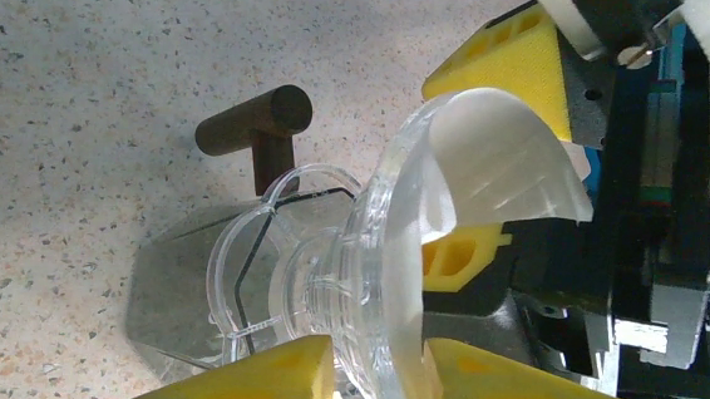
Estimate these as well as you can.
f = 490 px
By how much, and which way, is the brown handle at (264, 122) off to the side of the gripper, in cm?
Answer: Approximately 4.5 centimeters left.
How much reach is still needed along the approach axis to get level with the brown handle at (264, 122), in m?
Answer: 0.111 meters ahead.
